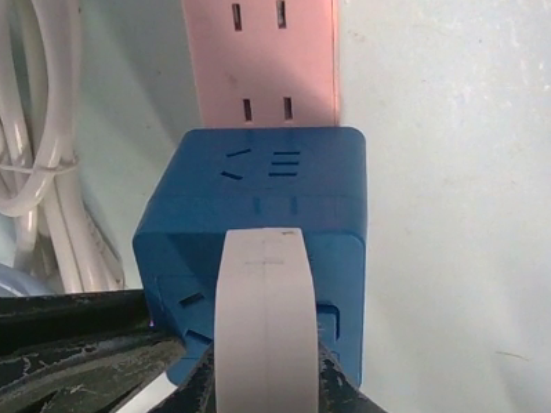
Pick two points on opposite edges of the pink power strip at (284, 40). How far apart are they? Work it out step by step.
Real span ~ 4.3 cm
Edge pixels: (189, 40), (336, 40)
Span in pixels = 336 - 189 = 147 px
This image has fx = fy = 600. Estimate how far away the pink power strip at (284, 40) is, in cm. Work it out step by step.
Distance = focal length * real span / span in pixels = 600 * 4.3 / 147 = 17.6 cm
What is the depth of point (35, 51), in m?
0.186
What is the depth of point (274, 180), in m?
0.163
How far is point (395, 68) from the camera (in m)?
0.201
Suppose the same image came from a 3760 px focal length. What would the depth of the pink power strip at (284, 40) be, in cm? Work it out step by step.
Distance = focal length * real span / span in pixels = 3760 * 4.3 / 147 = 110.0 cm
